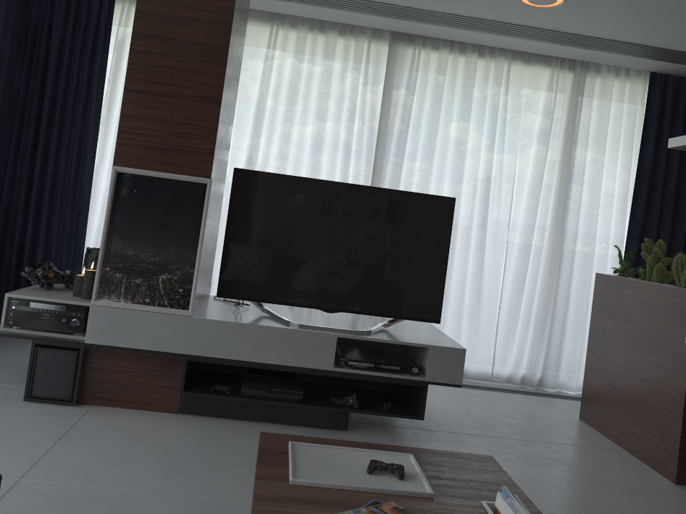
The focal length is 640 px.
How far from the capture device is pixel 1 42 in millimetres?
4260

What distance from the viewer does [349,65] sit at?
4796 millimetres

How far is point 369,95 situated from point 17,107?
2545 millimetres

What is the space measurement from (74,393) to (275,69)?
2728 mm

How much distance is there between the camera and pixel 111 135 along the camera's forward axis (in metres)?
4.68

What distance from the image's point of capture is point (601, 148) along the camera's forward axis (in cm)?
493

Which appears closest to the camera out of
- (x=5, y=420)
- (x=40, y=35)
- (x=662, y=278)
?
(x=5, y=420)

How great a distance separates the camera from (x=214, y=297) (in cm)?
399

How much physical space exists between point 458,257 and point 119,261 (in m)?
2.66

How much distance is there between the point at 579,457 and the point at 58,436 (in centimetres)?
259

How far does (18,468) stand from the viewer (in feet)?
8.08

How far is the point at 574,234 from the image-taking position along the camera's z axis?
4985 mm

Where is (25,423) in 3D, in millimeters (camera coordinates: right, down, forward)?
(-1415, 737, 2920)

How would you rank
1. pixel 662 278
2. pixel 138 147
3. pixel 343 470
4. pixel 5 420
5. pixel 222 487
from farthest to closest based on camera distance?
pixel 662 278
pixel 138 147
pixel 5 420
pixel 222 487
pixel 343 470

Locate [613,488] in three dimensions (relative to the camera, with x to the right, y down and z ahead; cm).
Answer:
(127, 108, 313)

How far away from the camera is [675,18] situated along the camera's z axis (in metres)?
3.76

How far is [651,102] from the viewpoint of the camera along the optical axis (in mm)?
4946

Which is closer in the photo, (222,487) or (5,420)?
(222,487)

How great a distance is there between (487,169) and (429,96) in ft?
2.36

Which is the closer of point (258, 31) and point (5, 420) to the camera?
point (5, 420)

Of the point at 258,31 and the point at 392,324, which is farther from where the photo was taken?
the point at 258,31

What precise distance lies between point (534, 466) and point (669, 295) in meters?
1.16

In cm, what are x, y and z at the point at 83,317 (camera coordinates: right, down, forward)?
(-131, 30, 325)
